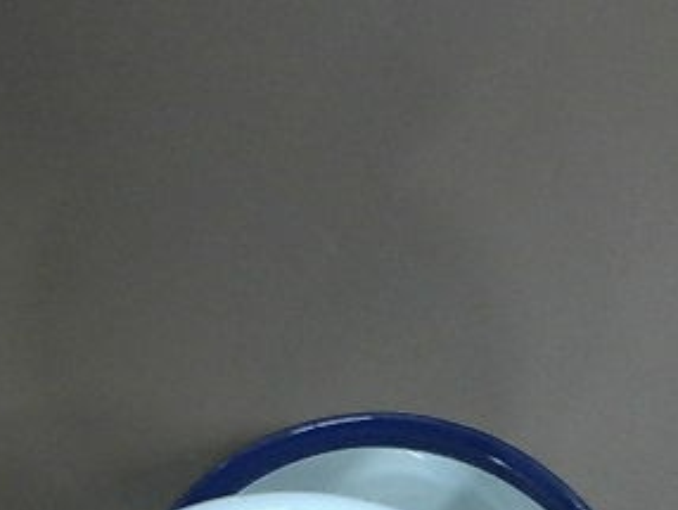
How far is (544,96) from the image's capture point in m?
0.316

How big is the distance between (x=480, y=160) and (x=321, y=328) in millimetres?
64

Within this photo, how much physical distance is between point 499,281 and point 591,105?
0.182 ft

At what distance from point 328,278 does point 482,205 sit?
47 millimetres

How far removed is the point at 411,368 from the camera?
30.5cm

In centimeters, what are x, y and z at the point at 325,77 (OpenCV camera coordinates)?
(-0.4, -4.9, 31.1)

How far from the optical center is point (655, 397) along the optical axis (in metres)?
0.312

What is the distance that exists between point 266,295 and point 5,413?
0.079m

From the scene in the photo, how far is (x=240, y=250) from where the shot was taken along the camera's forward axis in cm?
30.4

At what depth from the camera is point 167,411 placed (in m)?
0.298

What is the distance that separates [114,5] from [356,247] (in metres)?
0.096

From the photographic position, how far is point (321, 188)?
1.009 ft

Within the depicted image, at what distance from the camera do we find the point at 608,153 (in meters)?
0.316

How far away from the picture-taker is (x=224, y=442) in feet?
0.981

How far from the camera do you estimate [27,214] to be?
0.299 meters

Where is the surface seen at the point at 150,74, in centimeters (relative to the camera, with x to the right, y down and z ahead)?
(-5.3, -5.0, 30.6)

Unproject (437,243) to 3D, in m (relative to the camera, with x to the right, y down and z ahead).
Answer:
(0.027, -0.003, 0.309)

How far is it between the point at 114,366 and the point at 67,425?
2.1 centimetres
